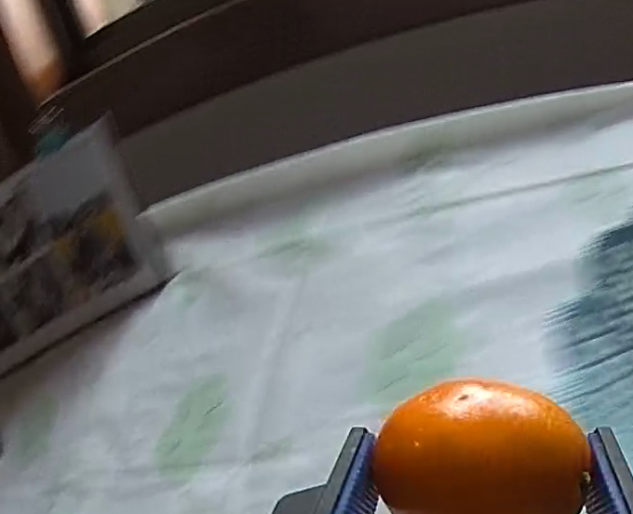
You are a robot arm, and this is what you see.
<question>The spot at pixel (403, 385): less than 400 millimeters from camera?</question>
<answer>Yes.</answer>
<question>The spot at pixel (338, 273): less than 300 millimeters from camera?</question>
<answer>No.</answer>
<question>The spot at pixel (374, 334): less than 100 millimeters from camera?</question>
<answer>No.</answer>
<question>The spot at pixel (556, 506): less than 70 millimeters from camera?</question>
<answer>No.</answer>
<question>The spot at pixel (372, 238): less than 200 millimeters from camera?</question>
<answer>No.</answer>
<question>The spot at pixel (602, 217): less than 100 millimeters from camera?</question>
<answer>No.</answer>
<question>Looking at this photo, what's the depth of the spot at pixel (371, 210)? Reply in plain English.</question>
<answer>The range from the camera to the spot at pixel (371, 210) is 406 millimeters.</answer>
